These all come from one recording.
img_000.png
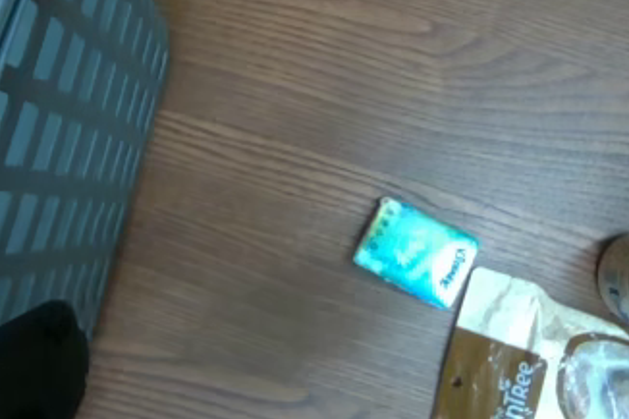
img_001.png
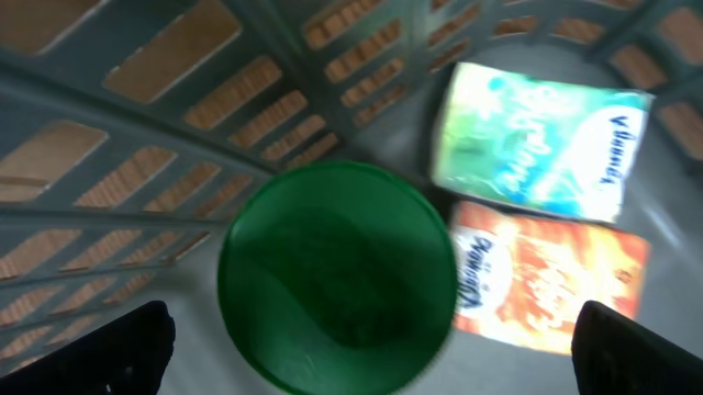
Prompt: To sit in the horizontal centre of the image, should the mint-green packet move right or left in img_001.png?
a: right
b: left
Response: b

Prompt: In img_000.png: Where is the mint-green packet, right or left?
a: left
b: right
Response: b

